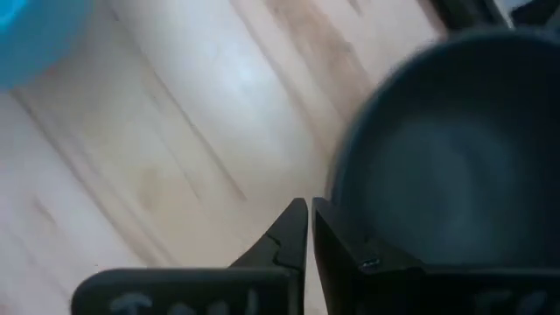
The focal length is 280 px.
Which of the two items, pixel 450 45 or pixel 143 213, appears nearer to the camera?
pixel 450 45

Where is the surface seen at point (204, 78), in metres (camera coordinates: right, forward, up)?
(-0.046, 0.170, 0.048)

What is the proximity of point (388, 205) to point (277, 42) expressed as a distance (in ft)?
0.387

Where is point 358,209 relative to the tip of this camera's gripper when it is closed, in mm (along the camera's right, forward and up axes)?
(31, 42, -8)

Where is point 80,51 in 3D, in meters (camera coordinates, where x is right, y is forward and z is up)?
(-0.113, 0.160, 0.061)

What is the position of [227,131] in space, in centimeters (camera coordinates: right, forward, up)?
(-3.2, 17.2, 1.6)

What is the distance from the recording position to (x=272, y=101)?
176 millimetres

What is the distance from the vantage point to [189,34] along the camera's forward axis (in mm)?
168

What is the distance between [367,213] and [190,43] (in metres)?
0.142

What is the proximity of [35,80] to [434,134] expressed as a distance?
0.227 metres

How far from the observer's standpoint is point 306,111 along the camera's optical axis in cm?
17.9

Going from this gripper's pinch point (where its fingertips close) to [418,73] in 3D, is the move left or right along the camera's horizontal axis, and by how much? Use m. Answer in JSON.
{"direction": "right", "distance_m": 0.057}

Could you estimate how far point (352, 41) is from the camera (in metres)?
0.182

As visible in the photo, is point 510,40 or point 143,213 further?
point 143,213

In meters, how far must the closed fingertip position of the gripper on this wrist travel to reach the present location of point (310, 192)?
0.071

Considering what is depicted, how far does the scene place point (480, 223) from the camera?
17.0cm

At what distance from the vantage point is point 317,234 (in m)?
0.093

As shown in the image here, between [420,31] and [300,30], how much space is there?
0.268 feet

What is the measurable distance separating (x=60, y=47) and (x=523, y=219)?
11.19 inches

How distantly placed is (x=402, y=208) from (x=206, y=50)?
0.149 metres

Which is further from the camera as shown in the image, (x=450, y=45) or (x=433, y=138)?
(x=433, y=138)

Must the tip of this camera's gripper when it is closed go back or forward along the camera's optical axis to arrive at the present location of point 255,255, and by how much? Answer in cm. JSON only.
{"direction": "back", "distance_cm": 4.6}

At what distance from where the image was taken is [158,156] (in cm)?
16.7

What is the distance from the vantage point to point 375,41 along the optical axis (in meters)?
0.184

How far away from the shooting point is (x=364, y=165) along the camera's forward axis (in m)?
0.153
